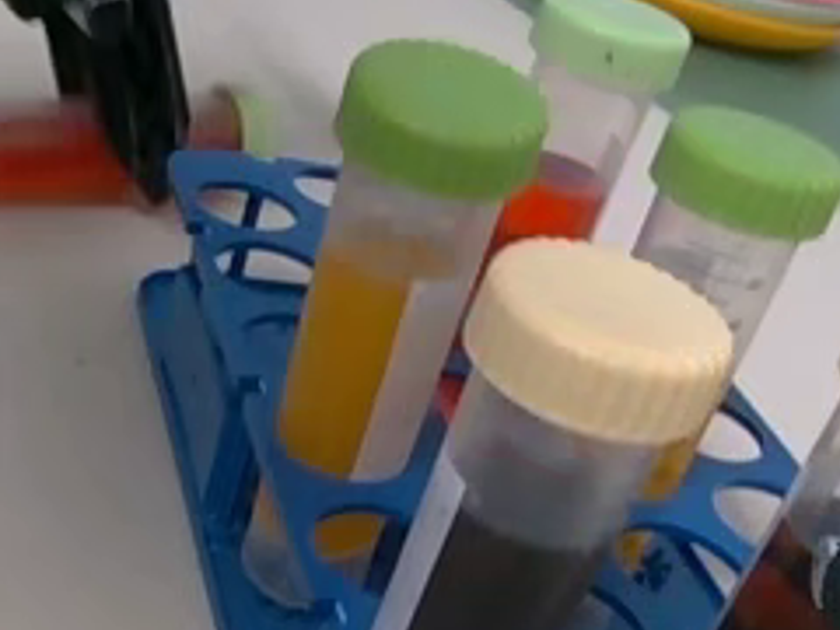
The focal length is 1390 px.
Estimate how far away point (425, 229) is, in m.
0.227
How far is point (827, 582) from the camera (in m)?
0.102
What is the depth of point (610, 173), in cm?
31.4
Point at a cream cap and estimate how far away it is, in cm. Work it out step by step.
Pixel: (586, 337)
Edges: (476, 297), (722, 389)
Span in the image = √((722 - 476)² + (389 - 297)²) = 263 px
Actual span ≈ 3.3 cm
Depth = focal length · actual span / span in the image = 1390 · 3.3 / 263 = 17.4 cm
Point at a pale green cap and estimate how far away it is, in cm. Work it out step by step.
Pixel: (747, 173)
Edges: (663, 138), (835, 207)
Span in the image = √((835 - 663)² + (207 - 138)²) = 185 px
Actual span ≈ 3.3 cm
Depth = focal length · actual span / span in the image = 1390 · 3.3 / 185 = 24.8 cm
